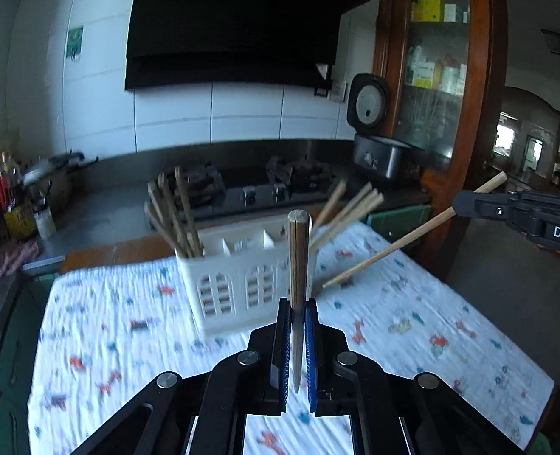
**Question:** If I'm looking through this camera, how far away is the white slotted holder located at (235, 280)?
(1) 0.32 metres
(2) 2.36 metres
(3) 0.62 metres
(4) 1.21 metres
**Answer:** 1

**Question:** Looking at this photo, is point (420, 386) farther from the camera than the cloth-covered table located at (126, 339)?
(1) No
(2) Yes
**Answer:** 1

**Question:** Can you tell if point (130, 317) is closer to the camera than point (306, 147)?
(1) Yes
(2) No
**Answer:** 1

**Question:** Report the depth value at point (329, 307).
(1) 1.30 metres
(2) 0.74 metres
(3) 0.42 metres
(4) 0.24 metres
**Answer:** 3

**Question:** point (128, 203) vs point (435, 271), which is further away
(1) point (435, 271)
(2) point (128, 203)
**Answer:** 1

